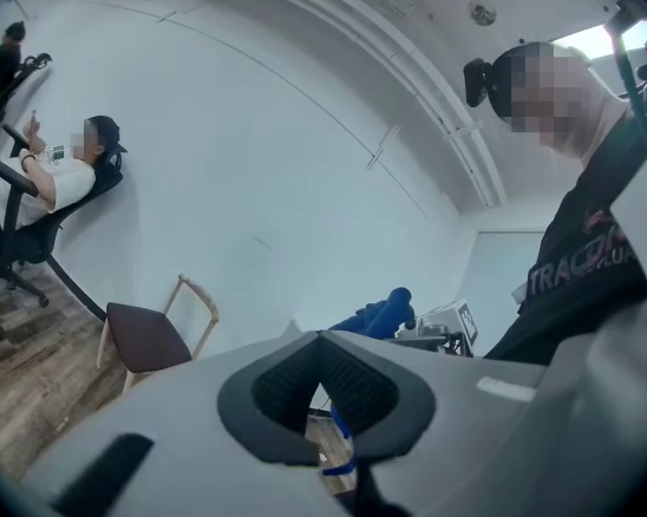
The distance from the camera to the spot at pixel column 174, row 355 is 24.1 inches.
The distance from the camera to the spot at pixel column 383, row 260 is 58.0 inches.
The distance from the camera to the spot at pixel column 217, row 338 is 39.0 inches.
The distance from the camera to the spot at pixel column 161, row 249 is 32.0 inches.
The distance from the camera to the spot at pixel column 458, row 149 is 56.2 inches.
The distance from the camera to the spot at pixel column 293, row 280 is 46.0 inches.
